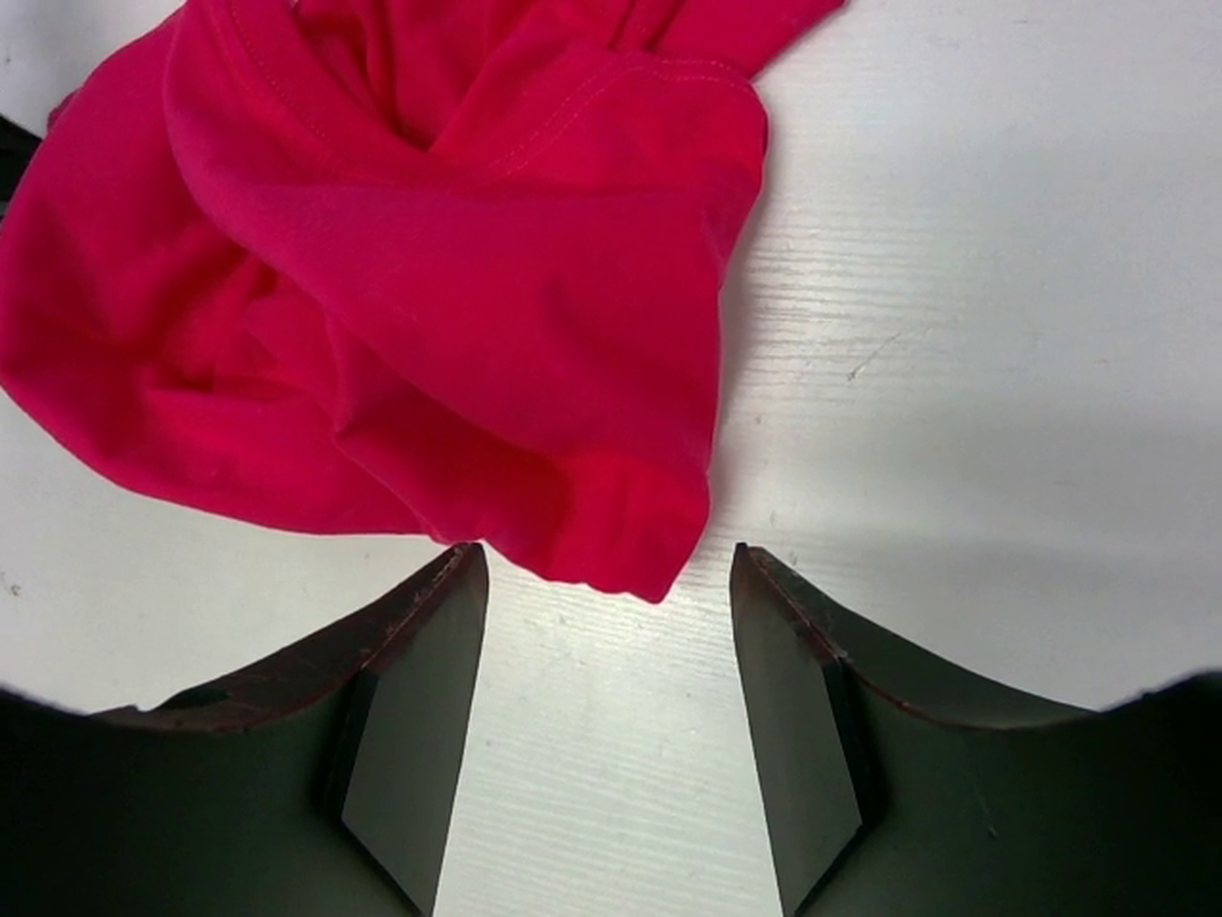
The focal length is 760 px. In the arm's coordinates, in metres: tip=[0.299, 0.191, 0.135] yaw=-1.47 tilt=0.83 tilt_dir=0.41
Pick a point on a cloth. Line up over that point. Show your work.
Cloth: at (358, 266)
Going straight down, the gripper lands at: (715, 491)
Offset right in the picture ≈ -0.086 m
Offset up in the picture ≈ 0.068 m
Picture right, in the arm's axes = (cos(yaw), sin(yaw)) = (cos(-1.47), sin(-1.47)) = (0.101, -0.995)
Picture up, in the arm's axes = (-sin(yaw), cos(yaw)) = (0.995, 0.101)
Move = offset right · picture right + offset up · picture up = -0.086 · (0.101, -0.995) + 0.068 · (0.995, 0.101) = (0.059, 0.092) m
Goal = tip + move = (0.299, 0.191) + (0.059, 0.092) = (0.358, 0.283) m
Length of the move = √(0.059² + 0.092²) = 0.109 m
Already lined up (within 0.02 m)? 0.109 ≥ 0.02, so no
